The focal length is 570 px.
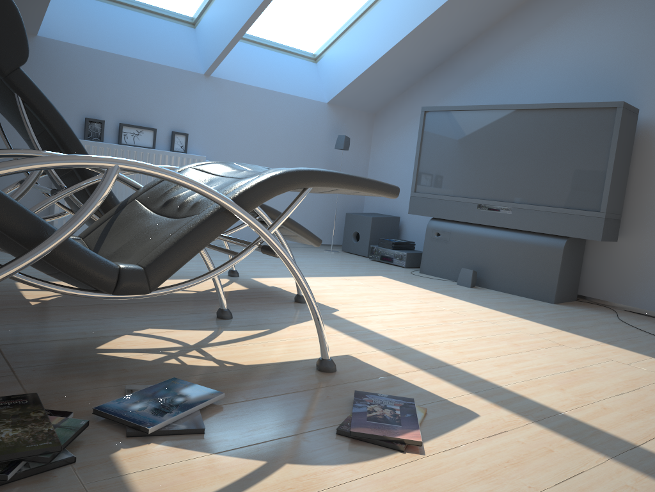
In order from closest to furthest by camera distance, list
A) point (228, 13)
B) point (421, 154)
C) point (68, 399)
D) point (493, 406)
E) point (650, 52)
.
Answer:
point (68, 399) < point (493, 406) < point (650, 52) < point (228, 13) < point (421, 154)

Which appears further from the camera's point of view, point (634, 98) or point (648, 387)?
point (634, 98)

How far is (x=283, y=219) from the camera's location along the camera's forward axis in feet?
6.26

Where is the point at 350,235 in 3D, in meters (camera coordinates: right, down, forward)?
(0.24, -0.11, 5.83)

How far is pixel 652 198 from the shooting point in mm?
4039

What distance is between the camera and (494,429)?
1.68m

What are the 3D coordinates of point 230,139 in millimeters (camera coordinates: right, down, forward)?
(-890, -978, 5210)

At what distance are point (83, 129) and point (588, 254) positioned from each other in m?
4.03

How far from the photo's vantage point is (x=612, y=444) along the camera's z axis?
1675 millimetres

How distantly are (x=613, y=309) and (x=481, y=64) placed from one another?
97.0 inches

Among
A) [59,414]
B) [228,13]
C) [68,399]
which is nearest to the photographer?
[59,414]

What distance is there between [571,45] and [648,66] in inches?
25.6

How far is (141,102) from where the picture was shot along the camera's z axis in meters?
4.65

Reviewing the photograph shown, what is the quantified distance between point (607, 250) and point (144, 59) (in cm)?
393

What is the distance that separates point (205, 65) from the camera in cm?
493

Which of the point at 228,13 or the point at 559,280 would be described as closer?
the point at 559,280

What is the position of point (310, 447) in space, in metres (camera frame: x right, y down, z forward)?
(-0.04, 0.51, 1.44)

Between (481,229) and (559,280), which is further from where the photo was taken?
(481,229)

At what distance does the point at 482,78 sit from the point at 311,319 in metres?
3.38

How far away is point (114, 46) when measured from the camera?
177 inches

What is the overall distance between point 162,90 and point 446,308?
298 centimetres

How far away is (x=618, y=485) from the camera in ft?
4.66

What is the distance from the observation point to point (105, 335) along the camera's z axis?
7.12ft
